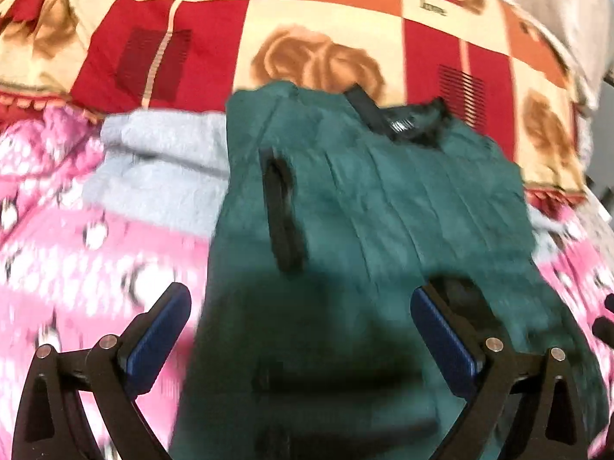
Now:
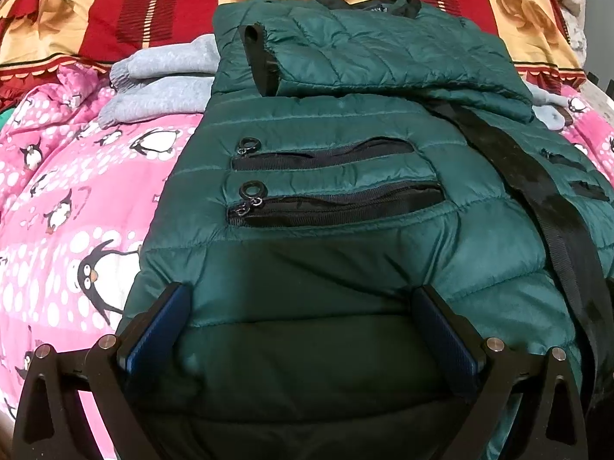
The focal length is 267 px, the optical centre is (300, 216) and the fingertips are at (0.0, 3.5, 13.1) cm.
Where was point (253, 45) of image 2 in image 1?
[275, 185]
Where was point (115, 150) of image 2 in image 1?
[101, 266]
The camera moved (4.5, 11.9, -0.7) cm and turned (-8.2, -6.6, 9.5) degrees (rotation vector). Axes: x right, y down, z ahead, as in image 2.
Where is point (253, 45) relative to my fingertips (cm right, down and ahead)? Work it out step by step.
In image 1: (275, 185)
Lens distortion: too large to triangulate
Depth ≈ 22.3 cm
Right of the camera ≈ -4.7 cm
Down from the camera ≈ -17.0 cm
Offset = (right, down, depth) - fingertips = (-4.7, -17.0, 22.3) - (0.0, 3.5, 13.1) = (-4.7, -20.5, 9.2) cm
Would the fingertips close on that exact spot? no
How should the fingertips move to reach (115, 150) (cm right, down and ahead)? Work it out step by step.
In image 1: (101, 266)
Lens distortion: too large to triangulate
Depth ≈ 22.5 cm
Right of the camera ≈ -19.5 cm
Down from the camera ≈ -6.9 cm
Offset = (right, down, depth) - fingertips = (-19.5, -6.9, 22.5) - (0.0, 3.5, 13.1) = (-19.5, -10.4, 9.4) cm
Would the fingertips close on that exact spot? no
